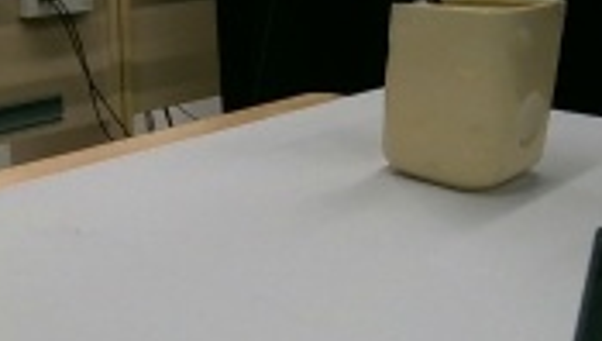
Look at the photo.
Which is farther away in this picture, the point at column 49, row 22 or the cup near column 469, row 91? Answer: The point at column 49, row 22
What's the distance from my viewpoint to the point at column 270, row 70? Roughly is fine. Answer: Approx. 152 cm
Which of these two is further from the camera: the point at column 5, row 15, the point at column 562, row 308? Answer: The point at column 5, row 15
